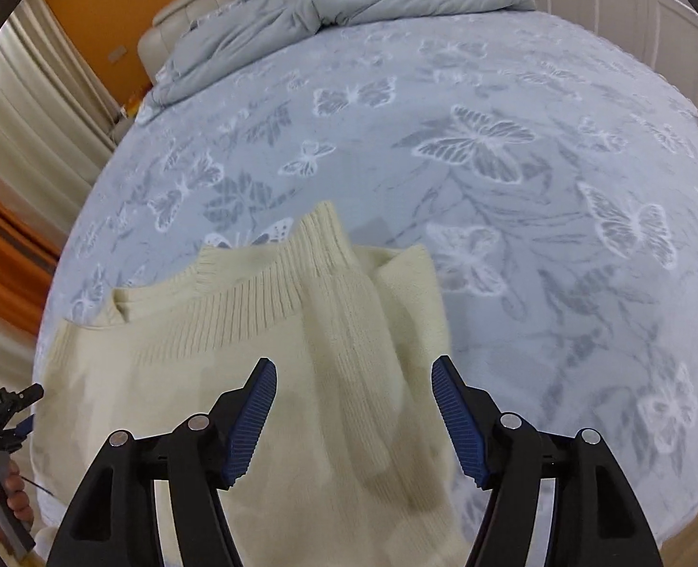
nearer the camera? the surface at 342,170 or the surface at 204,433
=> the surface at 204,433
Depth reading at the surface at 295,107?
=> 39.8 centimeters
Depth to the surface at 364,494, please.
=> 12.1 centimeters
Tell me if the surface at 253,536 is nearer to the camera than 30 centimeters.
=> yes
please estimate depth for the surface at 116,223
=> 42.8 centimeters
